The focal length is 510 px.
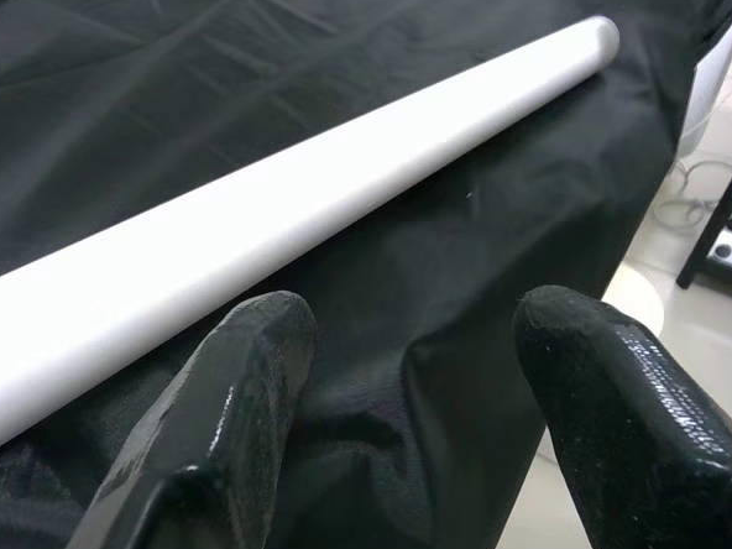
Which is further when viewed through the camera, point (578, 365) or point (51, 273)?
point (51, 273)

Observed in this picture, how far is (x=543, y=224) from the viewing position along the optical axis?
0.544 feet

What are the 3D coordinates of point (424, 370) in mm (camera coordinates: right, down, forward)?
(15, 24, 125)

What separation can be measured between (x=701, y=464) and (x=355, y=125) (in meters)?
0.127

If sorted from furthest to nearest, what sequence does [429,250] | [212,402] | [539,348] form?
[429,250], [539,348], [212,402]

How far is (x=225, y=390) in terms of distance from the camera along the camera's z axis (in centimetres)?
6.5

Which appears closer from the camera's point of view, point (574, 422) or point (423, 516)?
point (574, 422)

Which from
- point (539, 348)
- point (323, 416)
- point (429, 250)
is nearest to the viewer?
point (539, 348)

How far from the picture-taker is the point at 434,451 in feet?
0.380

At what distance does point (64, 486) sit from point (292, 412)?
61 mm

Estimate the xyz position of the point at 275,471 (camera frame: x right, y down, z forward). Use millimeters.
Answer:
(-13, 29, 73)

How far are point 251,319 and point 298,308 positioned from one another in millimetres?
15

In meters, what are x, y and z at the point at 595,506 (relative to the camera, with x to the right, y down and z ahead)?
(0.033, 0.034, 0.072)

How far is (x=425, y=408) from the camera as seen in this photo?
120 mm

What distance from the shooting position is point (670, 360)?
6.8 centimetres

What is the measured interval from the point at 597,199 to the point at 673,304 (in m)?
0.866

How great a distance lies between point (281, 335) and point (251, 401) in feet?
0.063

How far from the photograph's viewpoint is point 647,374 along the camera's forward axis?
64mm

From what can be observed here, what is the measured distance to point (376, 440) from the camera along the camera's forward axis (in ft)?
0.381

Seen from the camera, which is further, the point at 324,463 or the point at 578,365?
the point at 324,463

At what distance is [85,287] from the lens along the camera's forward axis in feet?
0.371

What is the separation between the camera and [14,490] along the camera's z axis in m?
0.102

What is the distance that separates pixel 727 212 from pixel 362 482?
102.7 cm
